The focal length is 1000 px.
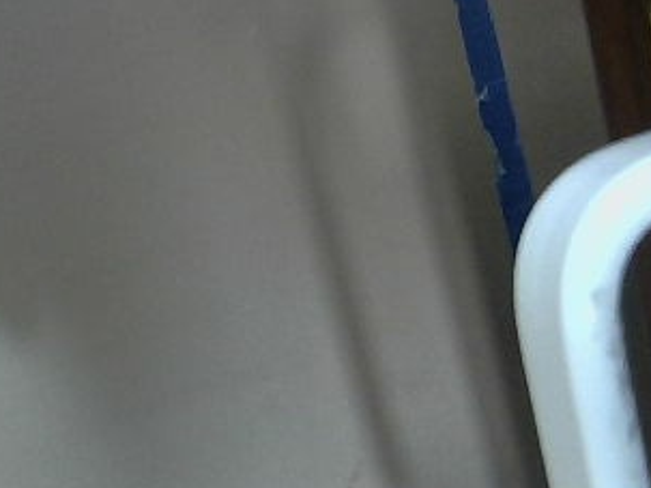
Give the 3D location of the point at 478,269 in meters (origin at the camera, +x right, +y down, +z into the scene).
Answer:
(0.043, 0.007, 0.288)

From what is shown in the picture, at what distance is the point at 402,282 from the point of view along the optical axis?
28.2cm

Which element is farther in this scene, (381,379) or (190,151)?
(381,379)

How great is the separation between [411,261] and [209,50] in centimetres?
8.1

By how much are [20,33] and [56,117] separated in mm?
22

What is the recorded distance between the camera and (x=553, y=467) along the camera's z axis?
15.9 centimetres

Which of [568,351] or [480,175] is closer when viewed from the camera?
[568,351]

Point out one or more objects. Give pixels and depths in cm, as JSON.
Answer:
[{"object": "handle", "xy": [587, 431], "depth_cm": 15.2}]

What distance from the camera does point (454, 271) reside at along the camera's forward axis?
0.938ft

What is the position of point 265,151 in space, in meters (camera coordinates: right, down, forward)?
(-0.016, -0.025, 0.265)

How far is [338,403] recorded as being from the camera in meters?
0.28

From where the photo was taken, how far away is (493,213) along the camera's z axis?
28.7cm

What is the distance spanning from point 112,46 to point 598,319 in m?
0.15

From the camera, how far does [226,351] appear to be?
0.881ft

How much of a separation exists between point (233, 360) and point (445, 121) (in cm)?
8.8

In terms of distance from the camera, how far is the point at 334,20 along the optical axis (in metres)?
0.27

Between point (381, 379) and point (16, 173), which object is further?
point (381, 379)

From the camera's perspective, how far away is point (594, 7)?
0.657 feet
